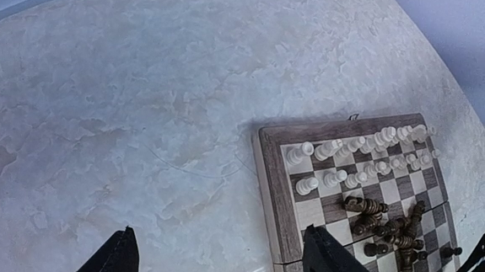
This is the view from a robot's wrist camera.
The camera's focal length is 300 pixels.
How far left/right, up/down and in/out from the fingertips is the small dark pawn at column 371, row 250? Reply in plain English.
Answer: I'd say 0.168 m right, 0.179 m down and 0.101 m forward.
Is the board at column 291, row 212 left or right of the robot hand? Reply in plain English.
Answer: My answer: right.
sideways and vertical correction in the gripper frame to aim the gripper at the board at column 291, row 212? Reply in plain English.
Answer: The sideways and vertical offset from the gripper's axis to the board at column 291, row 212 is 0.074 m right and 0.136 m down.
